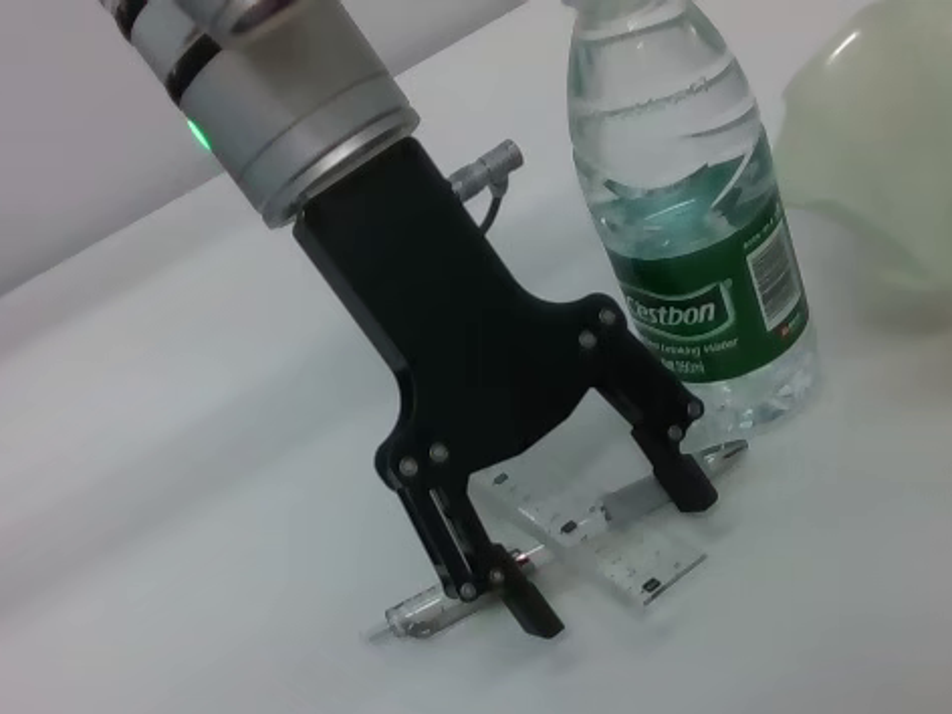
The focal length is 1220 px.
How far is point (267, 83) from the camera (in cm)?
30.8
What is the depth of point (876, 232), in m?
0.420
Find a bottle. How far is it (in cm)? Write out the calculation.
Location: (664, 120)
Opposite edges: (600, 234), (776, 181)
Apparent size = sqrt((776 - 600)^2 + (234 - 181)^2) = 184 px
Physical size ≈ 5.6 cm
Depth = focal length * physical size / apparent size = 1220 * 5.6 / 184 = 37.1 cm
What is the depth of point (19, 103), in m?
0.700
